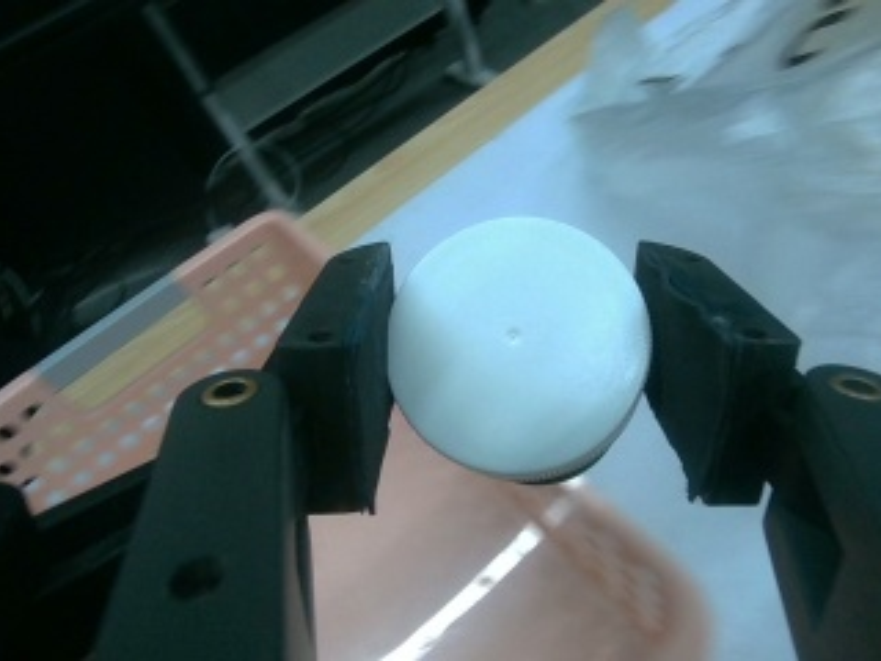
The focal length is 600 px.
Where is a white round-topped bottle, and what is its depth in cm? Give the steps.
Pixel: (521, 345)
Edge pixels: (520, 218), (520, 480)
Size in pixels = 480 - 218 = 262 px
True size ≈ 4.6 cm
Distance = focal length * true size / size in pixels = 600 * 4.6 / 262 = 10.5 cm
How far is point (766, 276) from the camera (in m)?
0.309
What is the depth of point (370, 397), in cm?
8.8
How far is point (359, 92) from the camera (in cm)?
205.6
